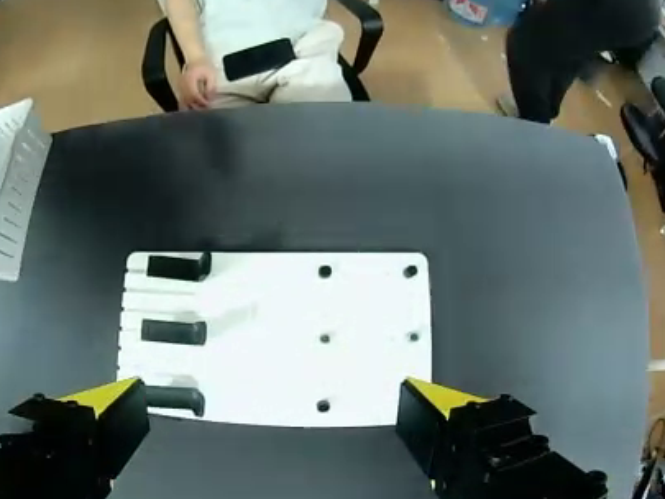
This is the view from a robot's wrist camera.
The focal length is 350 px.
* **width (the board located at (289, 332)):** 6.3 inches
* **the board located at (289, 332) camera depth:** 12.1 inches
